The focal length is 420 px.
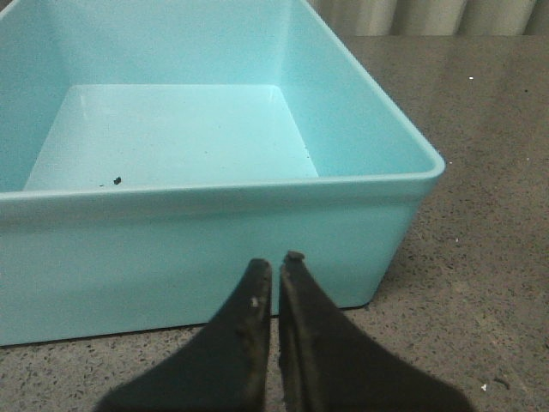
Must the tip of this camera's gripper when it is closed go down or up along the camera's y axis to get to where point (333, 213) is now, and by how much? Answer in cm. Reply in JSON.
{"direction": "up", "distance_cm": 2.2}

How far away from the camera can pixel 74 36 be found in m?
0.40

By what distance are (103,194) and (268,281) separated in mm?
88

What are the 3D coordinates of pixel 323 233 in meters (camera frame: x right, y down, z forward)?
(0.022, 0.020, 0.193)

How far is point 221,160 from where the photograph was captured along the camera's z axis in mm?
348

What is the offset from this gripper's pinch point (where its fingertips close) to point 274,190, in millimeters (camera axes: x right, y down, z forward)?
(0, -33, 54)

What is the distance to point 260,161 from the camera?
1.153ft

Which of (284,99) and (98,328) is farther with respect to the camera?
(284,99)

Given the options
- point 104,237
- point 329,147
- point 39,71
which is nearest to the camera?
point 104,237

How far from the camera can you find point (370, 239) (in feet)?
0.66

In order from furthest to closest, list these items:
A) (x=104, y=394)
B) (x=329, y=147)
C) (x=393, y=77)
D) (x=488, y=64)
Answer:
1. (x=488, y=64)
2. (x=393, y=77)
3. (x=329, y=147)
4. (x=104, y=394)

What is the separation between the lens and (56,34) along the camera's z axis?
1.297ft

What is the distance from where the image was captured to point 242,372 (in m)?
0.06

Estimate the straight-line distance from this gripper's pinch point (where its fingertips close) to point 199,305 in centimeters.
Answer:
10.7

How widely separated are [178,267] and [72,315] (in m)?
0.06

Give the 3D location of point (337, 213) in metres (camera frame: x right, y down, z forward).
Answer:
(0.027, 0.011, 0.186)

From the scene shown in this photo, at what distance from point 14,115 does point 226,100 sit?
7.54 inches

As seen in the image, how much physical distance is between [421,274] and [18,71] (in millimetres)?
317

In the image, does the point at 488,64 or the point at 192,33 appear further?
the point at 488,64

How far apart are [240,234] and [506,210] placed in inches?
9.72

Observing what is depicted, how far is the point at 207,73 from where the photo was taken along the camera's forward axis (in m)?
0.45

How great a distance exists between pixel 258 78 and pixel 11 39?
0.751 ft

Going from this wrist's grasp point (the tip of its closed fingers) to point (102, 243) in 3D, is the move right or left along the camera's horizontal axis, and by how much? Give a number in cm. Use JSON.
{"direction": "left", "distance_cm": 7.0}

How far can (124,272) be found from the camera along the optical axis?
0.613ft

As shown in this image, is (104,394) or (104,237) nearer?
(104,237)

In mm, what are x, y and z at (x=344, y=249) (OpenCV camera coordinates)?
(33, 29, 204)

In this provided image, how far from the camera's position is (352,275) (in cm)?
22.0
